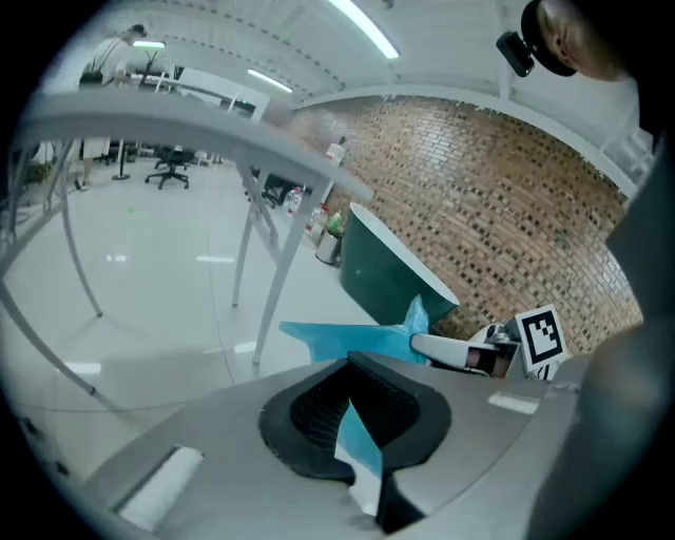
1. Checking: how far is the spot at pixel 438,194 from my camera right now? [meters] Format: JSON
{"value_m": 1.320}
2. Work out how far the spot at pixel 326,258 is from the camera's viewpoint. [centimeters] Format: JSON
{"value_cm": 162.0}
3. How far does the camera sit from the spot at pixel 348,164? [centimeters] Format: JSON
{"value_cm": 207.4}
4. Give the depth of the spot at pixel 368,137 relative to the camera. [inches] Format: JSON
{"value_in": 71.7}
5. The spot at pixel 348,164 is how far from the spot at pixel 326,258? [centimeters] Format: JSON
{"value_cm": 155.0}
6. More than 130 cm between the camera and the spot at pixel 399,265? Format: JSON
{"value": false}
